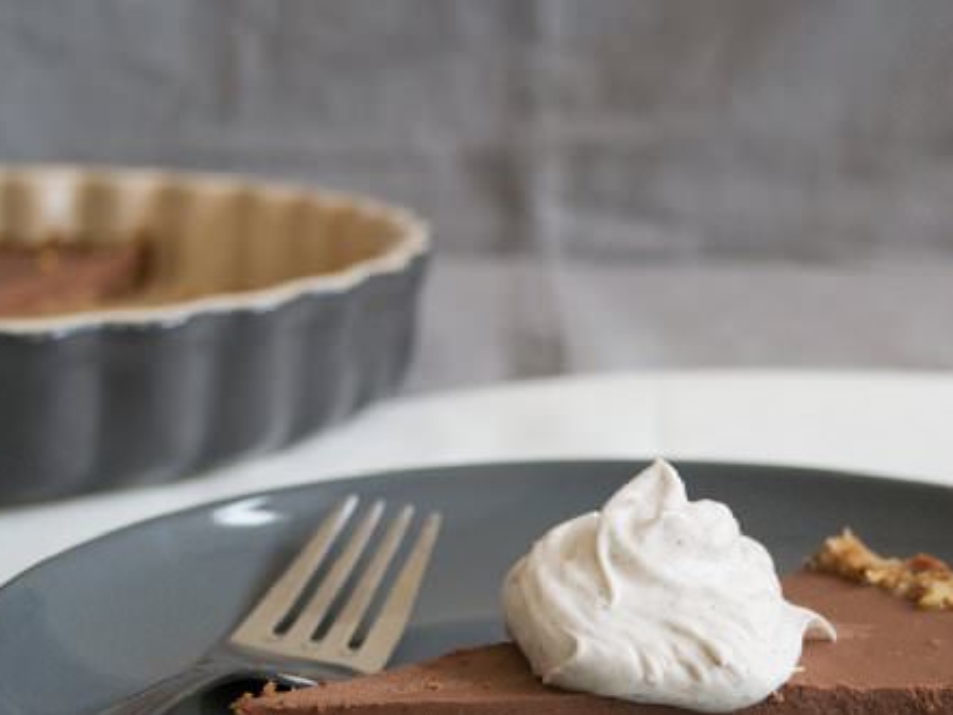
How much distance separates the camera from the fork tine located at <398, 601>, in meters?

0.655 metres

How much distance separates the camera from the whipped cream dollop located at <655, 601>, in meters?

0.579 metres

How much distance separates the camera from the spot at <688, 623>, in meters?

0.574 metres

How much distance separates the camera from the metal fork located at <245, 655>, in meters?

0.609 metres

